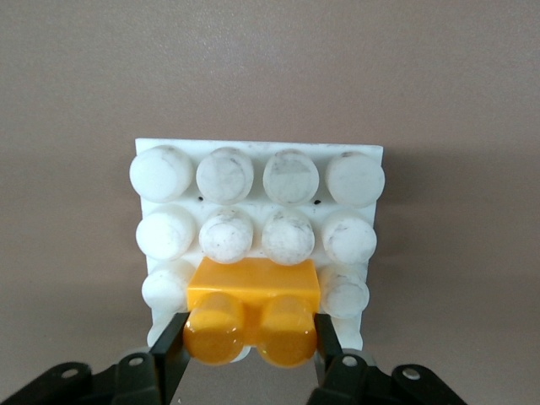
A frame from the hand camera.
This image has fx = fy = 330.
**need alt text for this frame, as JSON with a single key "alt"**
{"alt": "Black gripper fingers on either side of a yellow-orange toy brick at the edge of a larger white studded brick, on a plain brownish surface"}

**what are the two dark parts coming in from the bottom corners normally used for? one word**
gripping

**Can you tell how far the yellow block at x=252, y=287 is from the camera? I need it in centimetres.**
15.5 cm

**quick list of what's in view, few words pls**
white studded block, yellow-orange studded block, black gripper fingers

